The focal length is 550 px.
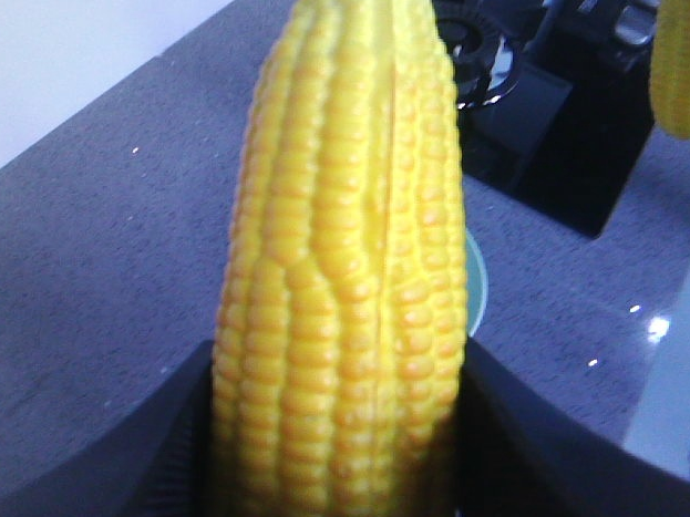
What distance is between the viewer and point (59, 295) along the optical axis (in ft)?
1.51

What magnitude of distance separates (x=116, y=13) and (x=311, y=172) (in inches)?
21.95

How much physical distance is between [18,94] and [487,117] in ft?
1.54

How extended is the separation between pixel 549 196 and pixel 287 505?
0.52m

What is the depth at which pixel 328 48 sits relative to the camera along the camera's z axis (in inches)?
3.53

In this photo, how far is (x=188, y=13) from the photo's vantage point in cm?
62.7

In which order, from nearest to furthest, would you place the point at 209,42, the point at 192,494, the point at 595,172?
the point at 192,494 → the point at 595,172 → the point at 209,42

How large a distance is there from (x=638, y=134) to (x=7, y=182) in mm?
652

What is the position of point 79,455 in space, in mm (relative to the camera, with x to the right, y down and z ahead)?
(-36, 27, 75)

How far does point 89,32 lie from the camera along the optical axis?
0.52 meters

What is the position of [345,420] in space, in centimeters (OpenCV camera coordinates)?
(0.0, 2.5, 8.6)

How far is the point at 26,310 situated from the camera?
45.3cm

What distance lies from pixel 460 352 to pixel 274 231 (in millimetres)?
41

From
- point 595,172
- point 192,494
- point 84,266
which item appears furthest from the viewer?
point 595,172

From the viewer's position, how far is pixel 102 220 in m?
0.50

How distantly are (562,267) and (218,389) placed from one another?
477 mm

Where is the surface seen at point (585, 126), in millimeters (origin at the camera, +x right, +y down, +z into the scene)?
(263, -145, 607)

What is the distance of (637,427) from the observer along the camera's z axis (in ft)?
1.48

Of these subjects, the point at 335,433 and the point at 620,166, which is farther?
the point at 620,166

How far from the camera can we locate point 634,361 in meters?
0.48

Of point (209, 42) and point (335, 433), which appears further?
point (209, 42)

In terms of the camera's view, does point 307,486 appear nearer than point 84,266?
Yes

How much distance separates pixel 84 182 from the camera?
0.52 m
